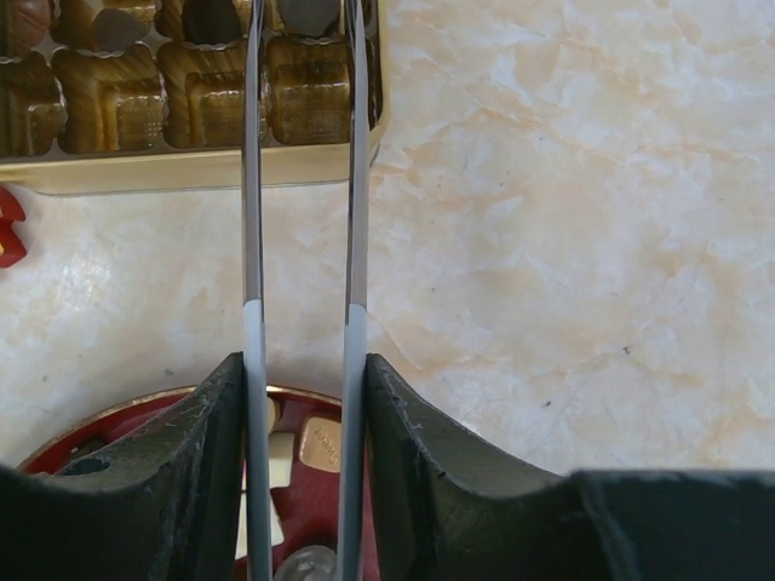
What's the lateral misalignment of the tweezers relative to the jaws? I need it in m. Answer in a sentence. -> In the left-right direction, the tweezers are displaced from the claw by 0.013 metres right.
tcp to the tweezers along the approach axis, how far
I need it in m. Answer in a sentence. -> The fingertips would come level with the tweezers after a forward move of 0.007 metres.
